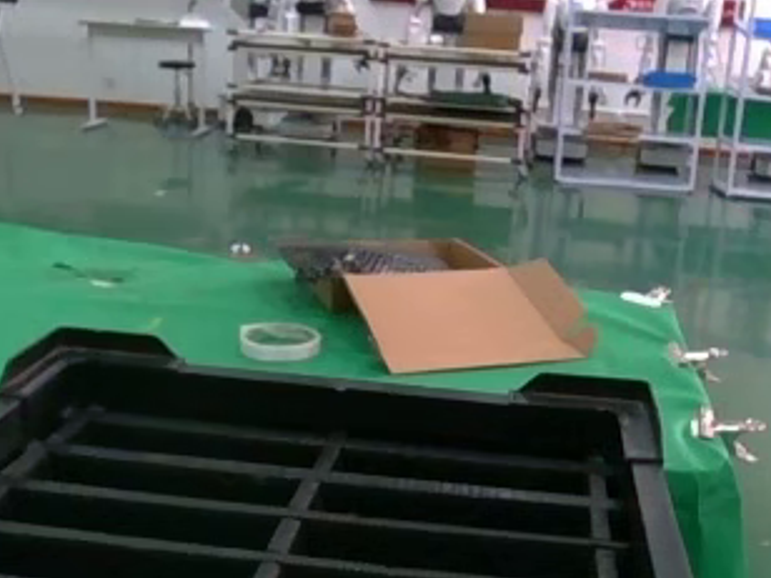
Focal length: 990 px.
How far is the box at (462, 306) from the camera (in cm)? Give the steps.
Actual size ≈ 27.5 cm
Edges: (326, 306), (582, 306)
Apparent size = 582 - 326 = 256 px
Distance from the camera = focal length * actual size / apparent size = 990 * 27.5 / 256 = 106.3 cm
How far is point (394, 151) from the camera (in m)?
6.105
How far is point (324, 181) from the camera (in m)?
5.465
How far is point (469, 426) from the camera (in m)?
0.527
